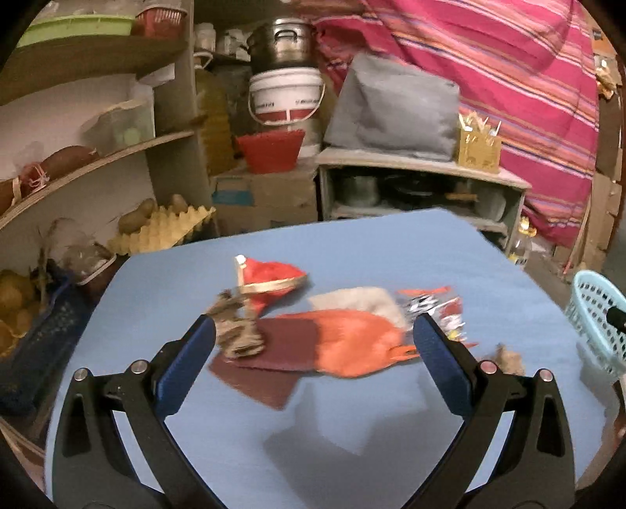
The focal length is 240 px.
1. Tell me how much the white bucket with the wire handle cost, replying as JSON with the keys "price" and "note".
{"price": null, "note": "The price can't be told from the photo."}
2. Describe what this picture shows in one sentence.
A dark two-jawed gripper reaches over a blue table with a pile of crumpled packets and cloth-like items on it, in a storage area with cluttered shelves and a striped pink-red cloth hanging behind.
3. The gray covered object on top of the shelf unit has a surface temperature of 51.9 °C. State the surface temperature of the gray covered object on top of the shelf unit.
Its surface temperature is 51.9 °C.
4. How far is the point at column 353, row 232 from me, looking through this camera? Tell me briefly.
The point at column 353, row 232 is at a depth of 428 millimetres.
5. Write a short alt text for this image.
Robot gripper above a cluttered blue table in a storage room.
